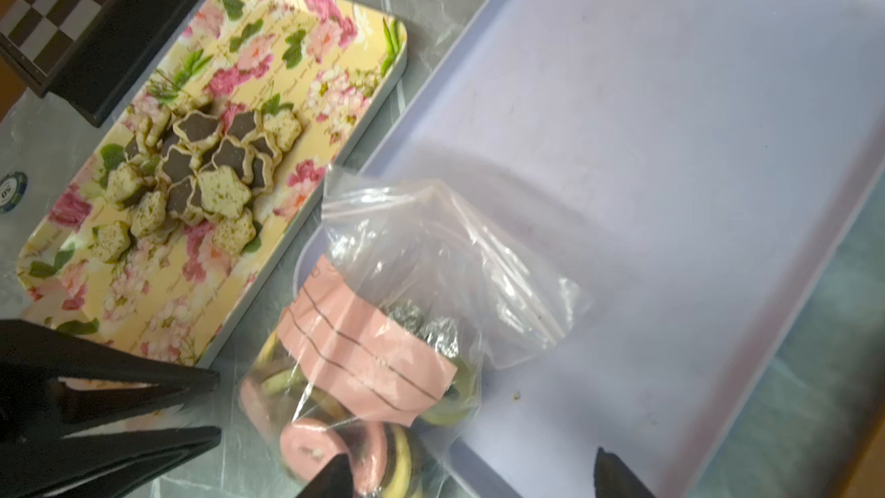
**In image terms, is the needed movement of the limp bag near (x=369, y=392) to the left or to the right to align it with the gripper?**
right

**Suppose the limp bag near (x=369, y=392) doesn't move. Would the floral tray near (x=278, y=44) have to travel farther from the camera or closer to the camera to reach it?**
closer

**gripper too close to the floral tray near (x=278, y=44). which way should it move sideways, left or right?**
right

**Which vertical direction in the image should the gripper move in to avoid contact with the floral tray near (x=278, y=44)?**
down

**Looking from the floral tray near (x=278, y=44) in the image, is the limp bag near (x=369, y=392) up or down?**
down

